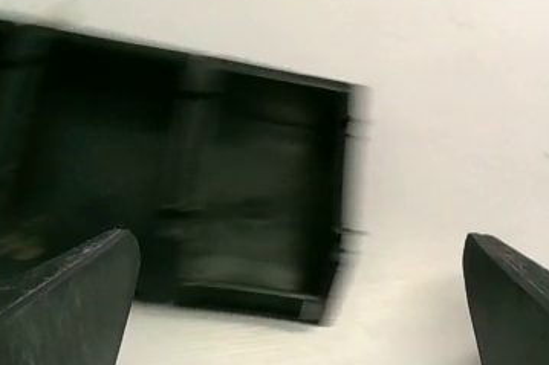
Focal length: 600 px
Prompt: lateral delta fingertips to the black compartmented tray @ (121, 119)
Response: left: 15.7 cm

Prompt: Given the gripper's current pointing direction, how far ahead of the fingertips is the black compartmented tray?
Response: around 26.2 cm

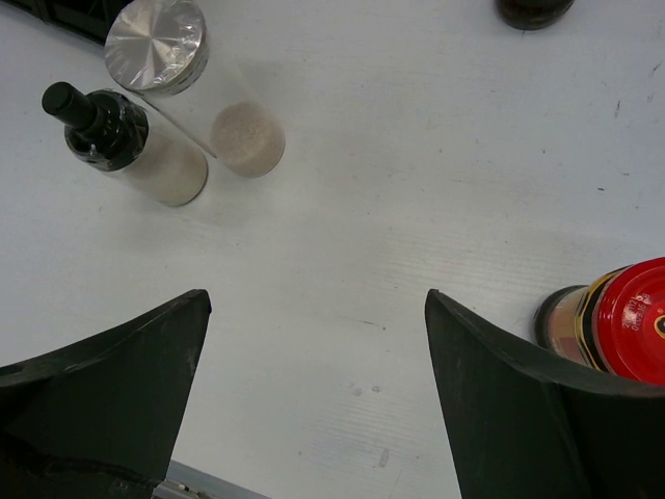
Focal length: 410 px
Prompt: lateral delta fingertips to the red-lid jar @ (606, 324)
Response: right: 12.8 cm

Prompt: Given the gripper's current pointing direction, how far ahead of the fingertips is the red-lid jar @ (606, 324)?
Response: around 0.8 cm

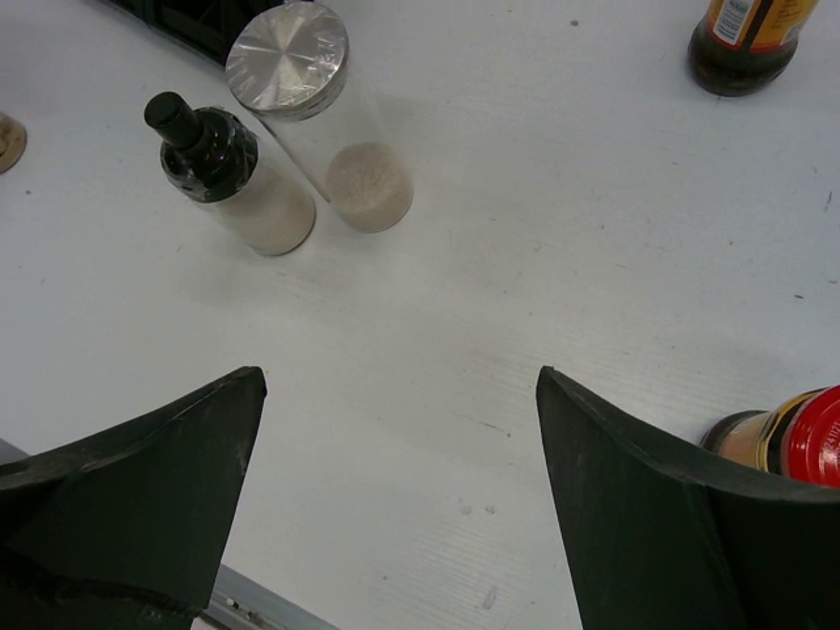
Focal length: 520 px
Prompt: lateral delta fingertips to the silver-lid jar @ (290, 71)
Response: left: 6.1 cm

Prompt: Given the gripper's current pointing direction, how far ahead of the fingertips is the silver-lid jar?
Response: around 18.2 cm

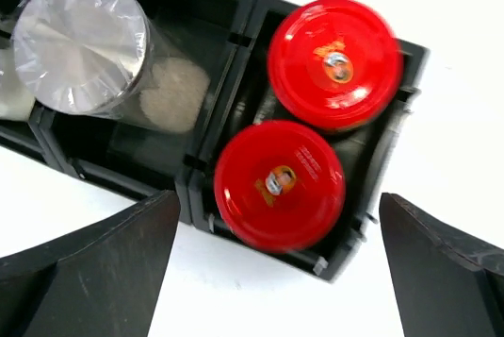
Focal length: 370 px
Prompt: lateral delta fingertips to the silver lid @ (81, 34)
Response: left: 9.4 cm

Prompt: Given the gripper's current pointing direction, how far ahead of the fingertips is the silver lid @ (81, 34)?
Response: around 7.2 cm

